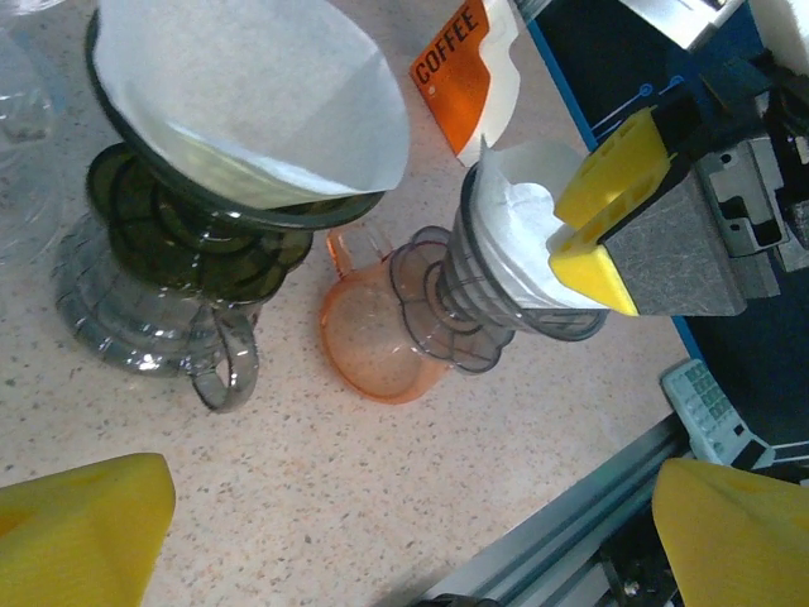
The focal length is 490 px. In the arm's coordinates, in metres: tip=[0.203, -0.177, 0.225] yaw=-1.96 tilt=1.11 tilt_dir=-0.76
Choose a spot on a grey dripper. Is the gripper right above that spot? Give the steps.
Grey dripper: pixel (468, 297)
Going straight down, the gripper lands at: (158, 539)
Error right in the image: about 0.092 m
Error up in the image: about 0.109 m
Image right, in the arm's axes = (cos(yaw), sin(yaw)) = (cos(-1.96), sin(-1.96)) = (-0.379, -0.925)
Image up, in the arm's axes = (-sin(yaw), cos(yaw)) = (0.925, -0.379)
Move = error right * image right + error up * image up = 0.092 * (-0.379, -0.925) + 0.109 * (0.925, -0.379) = (0.066, -0.126) m
New position = tip + move = (0.203, -0.177) + (0.066, -0.126) = (0.269, -0.303) m
Distance to move = sqrt(0.066^2 + (-0.126)^2) = 0.142 m
Lined up (within 0.02 m)? 0.142 >= 0.02, so no
